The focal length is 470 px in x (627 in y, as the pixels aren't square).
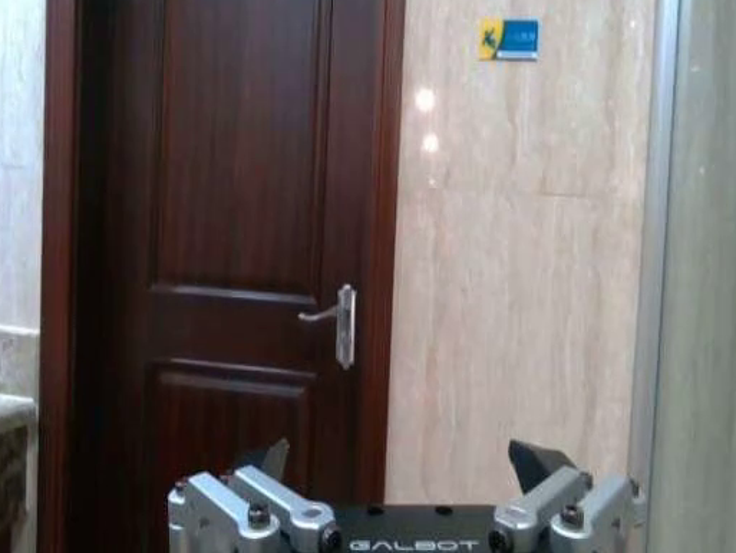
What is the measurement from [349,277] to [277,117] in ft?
1.102

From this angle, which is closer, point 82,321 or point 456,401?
point 456,401

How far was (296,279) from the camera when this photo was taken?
1129mm

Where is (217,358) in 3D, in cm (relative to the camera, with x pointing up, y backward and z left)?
(-15.1, -115.5, 36.9)

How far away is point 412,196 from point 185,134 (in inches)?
22.97

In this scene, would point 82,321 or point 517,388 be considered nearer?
point 517,388

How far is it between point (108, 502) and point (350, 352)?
699 mm

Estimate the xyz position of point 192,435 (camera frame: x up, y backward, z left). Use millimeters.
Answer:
(-298, -1164, 435)

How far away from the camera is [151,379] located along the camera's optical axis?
117.8 centimetres

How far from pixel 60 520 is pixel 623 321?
1304 mm

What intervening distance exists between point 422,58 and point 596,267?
1.583 ft

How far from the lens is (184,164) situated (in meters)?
1.166

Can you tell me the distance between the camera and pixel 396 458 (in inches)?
38.98

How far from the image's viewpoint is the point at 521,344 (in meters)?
0.956

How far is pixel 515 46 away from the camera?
3.171 feet

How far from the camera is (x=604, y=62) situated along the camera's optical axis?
0.943 meters

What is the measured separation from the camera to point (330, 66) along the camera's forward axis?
1.114 metres

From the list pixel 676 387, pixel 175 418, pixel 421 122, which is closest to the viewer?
pixel 676 387

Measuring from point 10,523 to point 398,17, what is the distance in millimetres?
1237

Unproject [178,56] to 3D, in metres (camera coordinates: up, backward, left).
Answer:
(0.403, -1.169, 0.463)

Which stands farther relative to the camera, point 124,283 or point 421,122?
point 124,283

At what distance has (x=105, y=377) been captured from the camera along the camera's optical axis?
1189 mm

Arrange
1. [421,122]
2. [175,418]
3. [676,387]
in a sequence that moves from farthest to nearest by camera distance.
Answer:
1. [175,418]
2. [421,122]
3. [676,387]
